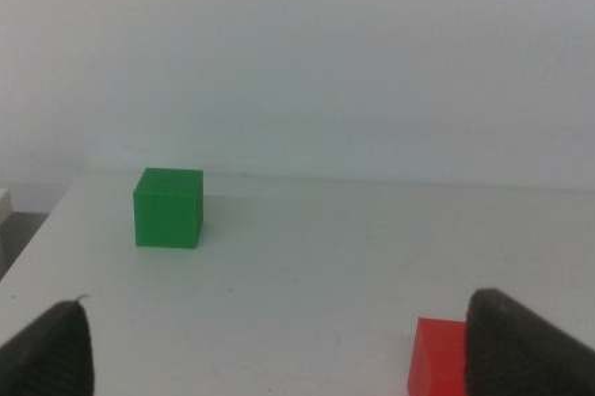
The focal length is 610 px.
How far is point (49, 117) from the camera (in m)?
0.639
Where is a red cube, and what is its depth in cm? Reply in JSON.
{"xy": [437, 374], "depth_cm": 32.9}
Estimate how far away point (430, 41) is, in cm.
60.2
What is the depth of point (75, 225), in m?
0.559
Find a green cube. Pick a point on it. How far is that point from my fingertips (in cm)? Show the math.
Where the fingertips would meet: pixel (277, 343), depth ≈ 11.9 cm
Green cube: pixel (168, 191), depth ≈ 50.2 cm
Ahead = object depth - fingertip depth = 50.2 - 11.9 = 38.3 cm
Right of the fingertips ≈ -7.6 cm
Down from the fingertips ≈ -2.4 cm
Straight-line distance = √(ahead² + right² + down²) = √(38.3² + (-7.6)² + (-2.4)²) = 39.1 cm
